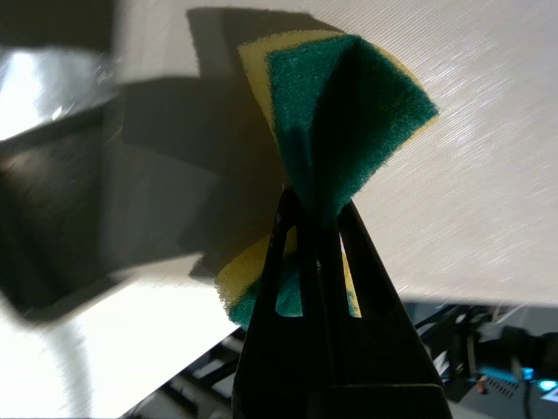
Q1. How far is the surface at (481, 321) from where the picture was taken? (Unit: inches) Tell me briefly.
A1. Measured from the camera, the surface at (481, 321) is 23.7 inches away.

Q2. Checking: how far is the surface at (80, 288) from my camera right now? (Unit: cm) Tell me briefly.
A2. The surface at (80, 288) has a depth from the camera of 21.9 centimeters.

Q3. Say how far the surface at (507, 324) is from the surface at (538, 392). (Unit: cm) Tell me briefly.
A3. The estimated distance from the surface at (538, 392) to the surface at (507, 324) is 9.7 centimeters.

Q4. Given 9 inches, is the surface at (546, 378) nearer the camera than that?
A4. No.

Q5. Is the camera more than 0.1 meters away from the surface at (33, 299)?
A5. Yes.

